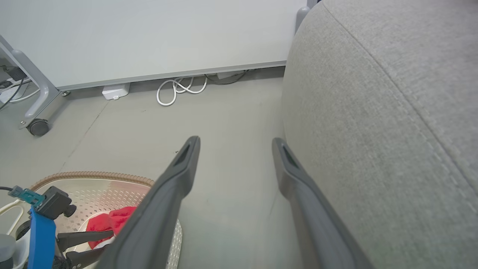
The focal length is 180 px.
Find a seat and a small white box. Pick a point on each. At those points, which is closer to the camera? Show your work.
Seat: at (392, 112), depth ≈ 11.8 cm
Small white box: at (116, 91), depth ≈ 71.3 cm
Comparison: 11.8 < 71.3
Answer: seat
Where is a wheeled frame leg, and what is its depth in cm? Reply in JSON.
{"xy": [37, 127], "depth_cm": 61.1}
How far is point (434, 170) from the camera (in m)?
0.09
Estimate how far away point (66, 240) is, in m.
0.26
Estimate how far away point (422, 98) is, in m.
0.11
